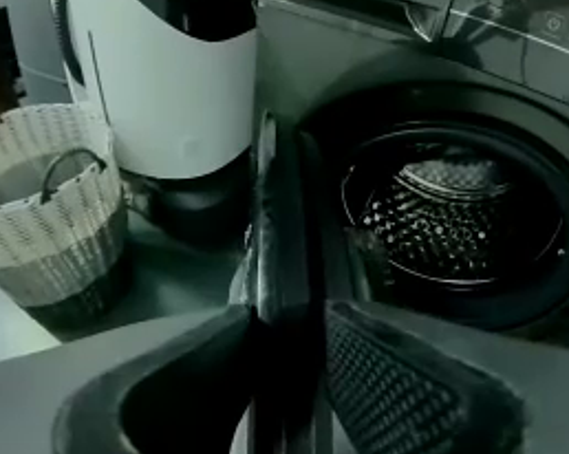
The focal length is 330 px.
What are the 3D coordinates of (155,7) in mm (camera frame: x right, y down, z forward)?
(-235, -379, 482)

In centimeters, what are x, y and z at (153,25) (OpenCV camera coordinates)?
(-24.4, -35.6, 50.4)

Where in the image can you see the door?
[276,206]

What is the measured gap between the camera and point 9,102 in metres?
1.085

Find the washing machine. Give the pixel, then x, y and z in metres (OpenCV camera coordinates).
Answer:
(545, 87), at (0.228, -0.108, 0.226)

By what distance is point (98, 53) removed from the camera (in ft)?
1.825

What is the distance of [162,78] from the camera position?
58.7 centimetres

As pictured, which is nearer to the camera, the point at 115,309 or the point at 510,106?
the point at 510,106

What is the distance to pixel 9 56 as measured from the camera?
1.021 meters

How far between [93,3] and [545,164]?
0.749 meters

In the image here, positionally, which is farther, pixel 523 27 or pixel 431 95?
pixel 431 95

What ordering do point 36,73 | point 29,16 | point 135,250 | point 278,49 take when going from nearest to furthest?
point 278,49
point 29,16
point 36,73
point 135,250

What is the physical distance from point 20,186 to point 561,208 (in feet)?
3.410

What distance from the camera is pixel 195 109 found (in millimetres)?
659

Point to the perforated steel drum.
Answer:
[448, 219]

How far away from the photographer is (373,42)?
27.6 centimetres

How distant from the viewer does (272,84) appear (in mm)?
382

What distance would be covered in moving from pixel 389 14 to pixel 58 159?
518mm

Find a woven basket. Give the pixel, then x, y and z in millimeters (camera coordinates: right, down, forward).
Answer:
(27, 219), at (-430, 7, 488)

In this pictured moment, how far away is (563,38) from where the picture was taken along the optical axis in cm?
19.3

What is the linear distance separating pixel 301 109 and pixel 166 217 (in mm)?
626
